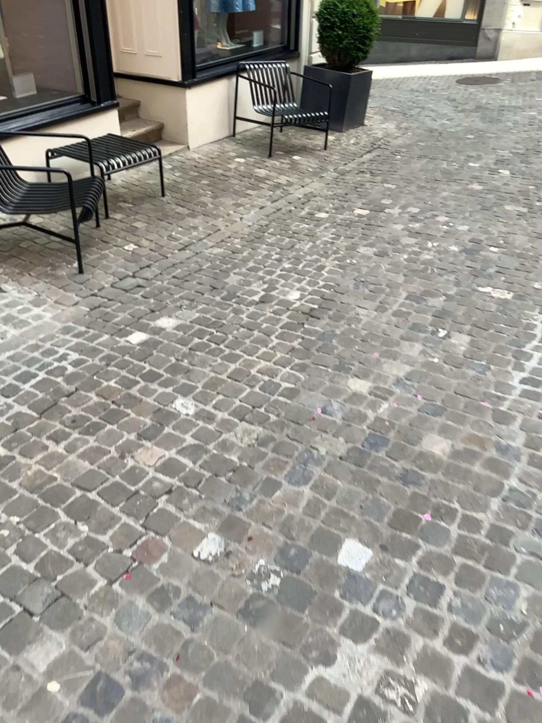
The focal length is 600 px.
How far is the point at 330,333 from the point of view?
9.75 ft

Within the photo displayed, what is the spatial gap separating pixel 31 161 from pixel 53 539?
309cm

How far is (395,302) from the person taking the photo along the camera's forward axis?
3262 mm

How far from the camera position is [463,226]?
4305mm

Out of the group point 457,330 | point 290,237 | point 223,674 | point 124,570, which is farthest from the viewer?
point 290,237

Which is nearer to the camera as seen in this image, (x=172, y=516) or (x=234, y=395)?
(x=172, y=516)

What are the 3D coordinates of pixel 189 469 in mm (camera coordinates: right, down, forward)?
(-287, 409, 2146)

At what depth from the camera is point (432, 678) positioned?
1481 mm

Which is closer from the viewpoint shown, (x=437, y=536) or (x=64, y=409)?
(x=437, y=536)

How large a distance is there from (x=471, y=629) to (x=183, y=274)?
2565mm

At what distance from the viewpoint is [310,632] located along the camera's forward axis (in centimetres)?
159

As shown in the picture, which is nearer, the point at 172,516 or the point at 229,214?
the point at 172,516

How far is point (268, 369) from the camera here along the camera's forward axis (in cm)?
269

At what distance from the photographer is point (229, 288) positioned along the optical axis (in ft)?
11.3

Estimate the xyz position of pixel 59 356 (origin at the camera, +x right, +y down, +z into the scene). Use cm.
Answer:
(-98, 1, 281)

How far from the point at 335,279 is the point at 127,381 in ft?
4.79

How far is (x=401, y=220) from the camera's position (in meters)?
4.41

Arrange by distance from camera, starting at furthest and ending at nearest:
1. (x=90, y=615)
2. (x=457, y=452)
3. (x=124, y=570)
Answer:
1. (x=457, y=452)
2. (x=124, y=570)
3. (x=90, y=615)

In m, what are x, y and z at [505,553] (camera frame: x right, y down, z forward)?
(0.70, 0.59, 1.79)

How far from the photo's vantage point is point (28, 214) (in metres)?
4.05

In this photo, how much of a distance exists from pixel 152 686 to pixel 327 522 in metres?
0.71

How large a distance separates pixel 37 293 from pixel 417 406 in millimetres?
2169

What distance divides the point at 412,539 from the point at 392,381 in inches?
34.3
